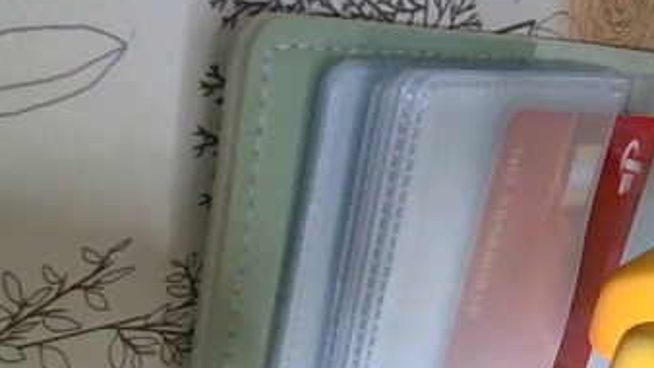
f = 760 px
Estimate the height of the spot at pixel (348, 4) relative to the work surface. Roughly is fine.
The spot at pixel (348, 4) is 0 inches above the work surface.
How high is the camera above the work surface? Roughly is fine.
The camera is 3 inches above the work surface.
